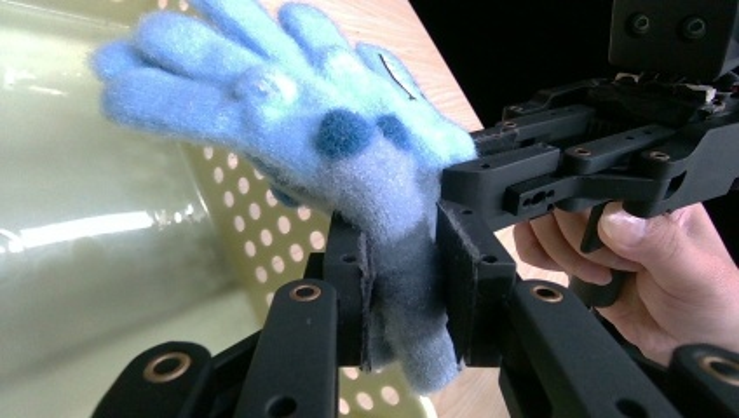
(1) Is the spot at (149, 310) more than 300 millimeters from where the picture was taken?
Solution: no
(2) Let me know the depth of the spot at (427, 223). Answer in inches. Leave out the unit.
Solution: 3.8
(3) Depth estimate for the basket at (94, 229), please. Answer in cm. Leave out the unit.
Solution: 17.5
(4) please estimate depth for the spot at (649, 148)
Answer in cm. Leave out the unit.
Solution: 12.4
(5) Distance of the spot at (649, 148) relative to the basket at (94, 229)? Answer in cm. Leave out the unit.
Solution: 22.9
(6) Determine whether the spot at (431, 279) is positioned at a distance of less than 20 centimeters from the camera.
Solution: yes
